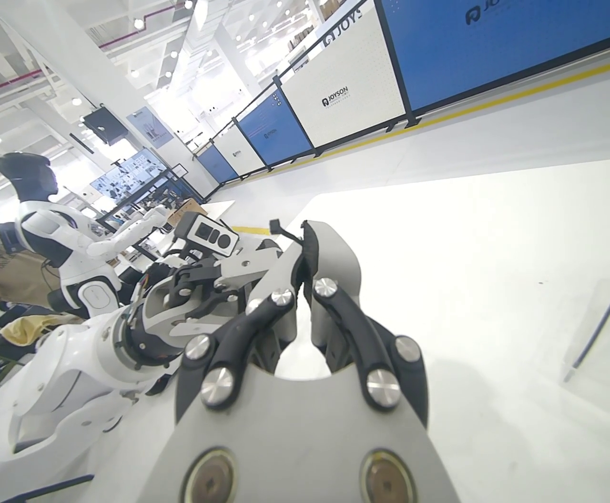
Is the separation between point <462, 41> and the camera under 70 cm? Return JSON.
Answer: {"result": false}
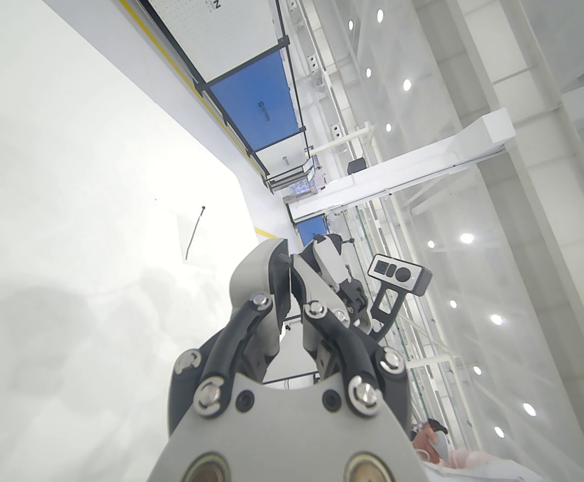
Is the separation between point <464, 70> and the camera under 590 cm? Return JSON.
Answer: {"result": true}
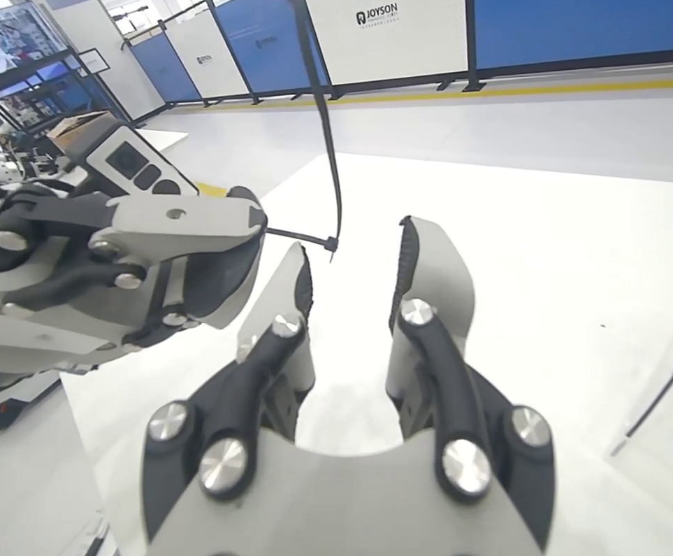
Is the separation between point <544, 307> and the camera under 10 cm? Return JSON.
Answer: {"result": false}
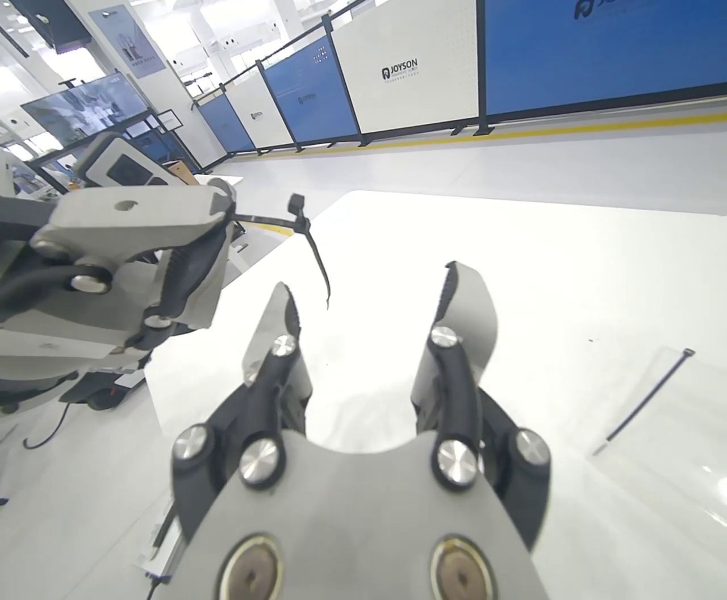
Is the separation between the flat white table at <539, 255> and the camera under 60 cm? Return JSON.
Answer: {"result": true}
